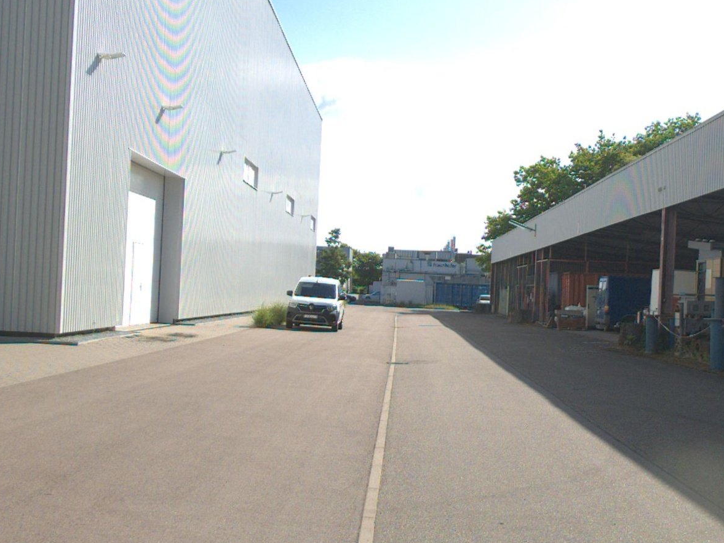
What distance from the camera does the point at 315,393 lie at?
1451cm

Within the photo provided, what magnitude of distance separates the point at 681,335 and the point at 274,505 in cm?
2041

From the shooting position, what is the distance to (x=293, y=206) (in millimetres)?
63663

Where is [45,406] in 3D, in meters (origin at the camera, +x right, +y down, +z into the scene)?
(-3.47, 1.42, 11.20)

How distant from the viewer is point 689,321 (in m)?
26.2

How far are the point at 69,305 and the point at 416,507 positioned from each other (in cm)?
1560

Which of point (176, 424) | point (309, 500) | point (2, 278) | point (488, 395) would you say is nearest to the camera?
point (309, 500)

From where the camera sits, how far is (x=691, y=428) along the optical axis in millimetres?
11346

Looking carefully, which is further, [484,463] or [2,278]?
[2,278]

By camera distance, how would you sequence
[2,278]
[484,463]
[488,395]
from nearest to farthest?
[484,463]
[488,395]
[2,278]

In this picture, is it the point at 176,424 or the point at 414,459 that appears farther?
the point at 176,424

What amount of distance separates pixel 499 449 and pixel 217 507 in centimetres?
369

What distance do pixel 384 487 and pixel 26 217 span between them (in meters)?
15.0

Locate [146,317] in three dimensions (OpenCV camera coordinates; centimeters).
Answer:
(-643, 132, 3025)

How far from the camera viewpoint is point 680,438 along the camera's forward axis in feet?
34.6

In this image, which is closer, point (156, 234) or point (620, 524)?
point (620, 524)

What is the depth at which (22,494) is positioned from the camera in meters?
6.84

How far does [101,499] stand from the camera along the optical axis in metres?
6.84

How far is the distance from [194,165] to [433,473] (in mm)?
25668

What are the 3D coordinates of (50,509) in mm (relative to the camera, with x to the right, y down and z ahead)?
(-1983, 1451, 6475)

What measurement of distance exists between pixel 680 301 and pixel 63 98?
54.8ft

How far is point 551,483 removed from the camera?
802 cm

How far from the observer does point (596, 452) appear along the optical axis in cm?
962
